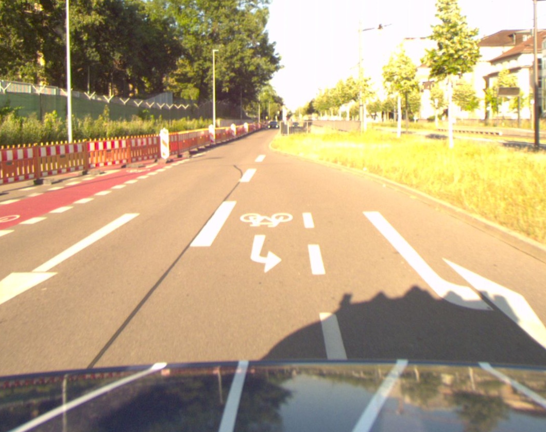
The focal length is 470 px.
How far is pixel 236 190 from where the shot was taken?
11.2 metres

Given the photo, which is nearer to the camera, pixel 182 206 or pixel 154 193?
pixel 182 206

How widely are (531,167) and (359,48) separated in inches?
1167

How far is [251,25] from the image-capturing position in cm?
5594

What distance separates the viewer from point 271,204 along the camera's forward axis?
925cm

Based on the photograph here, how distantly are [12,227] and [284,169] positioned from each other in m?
8.99

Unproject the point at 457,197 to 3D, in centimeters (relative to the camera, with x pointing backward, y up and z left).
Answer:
(-884, 38, -331)

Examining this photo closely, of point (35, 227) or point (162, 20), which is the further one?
point (162, 20)

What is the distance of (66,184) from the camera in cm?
1321

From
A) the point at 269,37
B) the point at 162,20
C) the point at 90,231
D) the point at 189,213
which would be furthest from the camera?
the point at 269,37

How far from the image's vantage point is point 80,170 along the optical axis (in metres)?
14.5

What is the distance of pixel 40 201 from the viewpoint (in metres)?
10.4

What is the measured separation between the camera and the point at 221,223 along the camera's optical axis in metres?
7.72

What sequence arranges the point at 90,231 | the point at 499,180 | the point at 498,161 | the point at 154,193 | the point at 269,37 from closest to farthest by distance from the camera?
the point at 90,231 → the point at 499,180 → the point at 154,193 → the point at 498,161 → the point at 269,37

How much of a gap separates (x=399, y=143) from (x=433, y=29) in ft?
26.9

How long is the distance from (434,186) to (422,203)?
143 cm

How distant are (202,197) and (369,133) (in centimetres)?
2194

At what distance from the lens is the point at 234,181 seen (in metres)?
12.7

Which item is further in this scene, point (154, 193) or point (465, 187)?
point (154, 193)

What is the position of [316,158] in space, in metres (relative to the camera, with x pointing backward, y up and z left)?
(-17.21, 2.15, -1.53)

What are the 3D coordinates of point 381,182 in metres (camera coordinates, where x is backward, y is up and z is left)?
(-11.19, 0.82, -2.49)

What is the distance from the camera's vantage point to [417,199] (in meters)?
8.83

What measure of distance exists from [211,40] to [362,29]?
2312 cm
